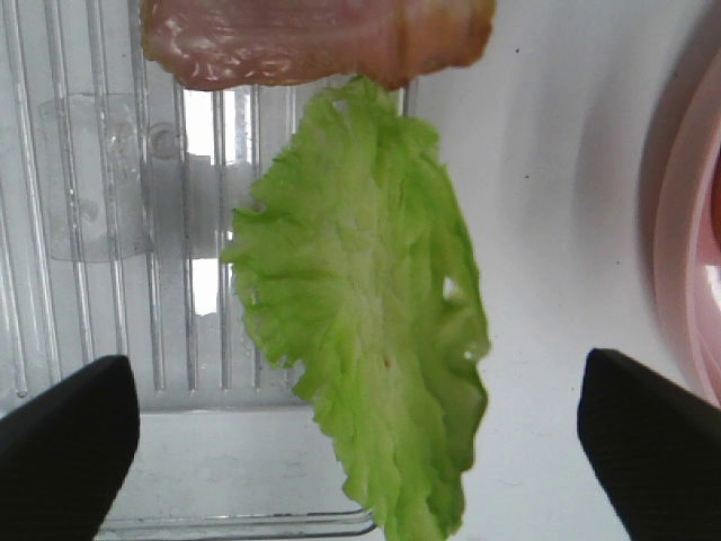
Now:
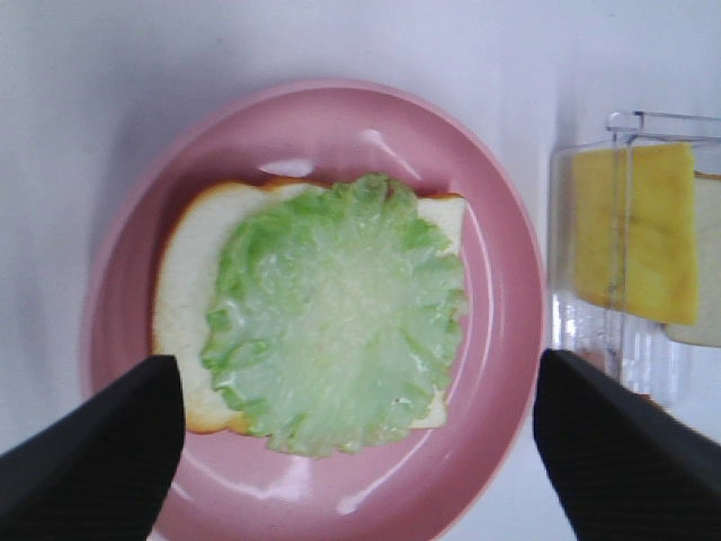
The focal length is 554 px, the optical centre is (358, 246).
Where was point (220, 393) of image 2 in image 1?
out of view
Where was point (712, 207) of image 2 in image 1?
out of view
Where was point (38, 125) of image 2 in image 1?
out of view
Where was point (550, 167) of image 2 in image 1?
out of view
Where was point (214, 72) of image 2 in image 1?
out of view
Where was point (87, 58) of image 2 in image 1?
out of view
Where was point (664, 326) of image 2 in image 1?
out of view
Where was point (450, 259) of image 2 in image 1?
out of view
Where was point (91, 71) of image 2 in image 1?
out of view
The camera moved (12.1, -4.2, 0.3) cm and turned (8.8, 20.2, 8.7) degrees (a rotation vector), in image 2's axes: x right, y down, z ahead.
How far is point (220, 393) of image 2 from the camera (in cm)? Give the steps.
In image 1: out of view, so can't triangulate
Estimated depth ~ 20.7 cm
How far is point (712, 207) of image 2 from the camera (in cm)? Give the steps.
In image 1: out of view, so can't triangulate
Estimated depth ~ 33.2 cm
